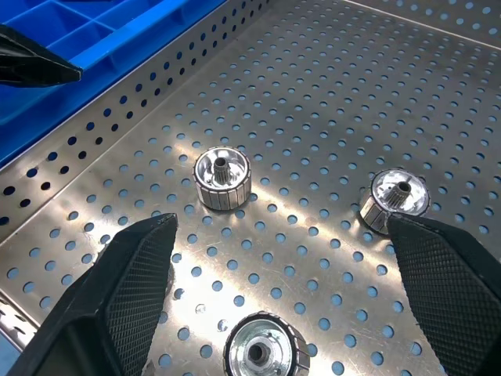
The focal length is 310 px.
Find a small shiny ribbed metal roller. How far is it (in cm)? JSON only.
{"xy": [221, 170], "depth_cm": 21.5}
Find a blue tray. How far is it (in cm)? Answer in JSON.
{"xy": [108, 37], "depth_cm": 23.4}
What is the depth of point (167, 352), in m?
0.19
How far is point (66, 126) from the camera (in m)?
0.23
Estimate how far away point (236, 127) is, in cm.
28.8
